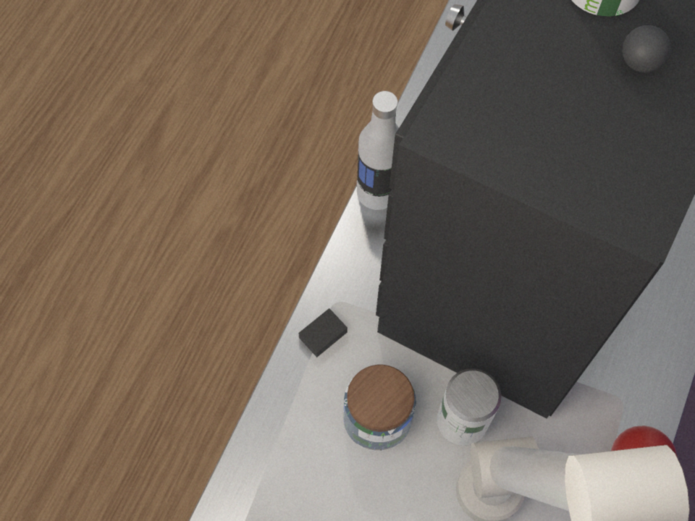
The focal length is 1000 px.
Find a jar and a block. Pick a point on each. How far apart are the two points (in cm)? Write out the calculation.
Jar: pixel (378, 407), depth: about 119.3 cm
Block: pixel (323, 332), depth: about 131.8 cm
Gap across the image: about 10.7 cm
Depth gap = 131.8 - 119.3 = 12.5 cm
Distance = sqrt(gap across the image^2 + depth gap^2) = sqrt(10.7^2 + 12.5^2) = 16.5 cm
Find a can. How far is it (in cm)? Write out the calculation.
Pixel: (468, 407)
Edge pixels: (444, 395), (492, 419)
Size in the image = sqrt((492 - 444)^2 + (419 - 395)^2) = 54 px
Actual size: about 6.3 cm
Distance from the camera = focal length * actual size / size in the image = 1000 * 6.3 / 54 = 116.7 cm
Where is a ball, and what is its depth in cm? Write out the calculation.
Pixel: (646, 48)
Edge pixels: (622, 48), (670, 48)
Size in the image = 670 - 622 = 48 px
Actual size: about 4.1 cm
Distance from the camera = focal length * actual size / size in the image = 1000 * 4.1 / 48 = 85.4 cm
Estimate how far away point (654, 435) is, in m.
1.218
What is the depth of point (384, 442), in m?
1.229
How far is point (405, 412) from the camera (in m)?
1.191
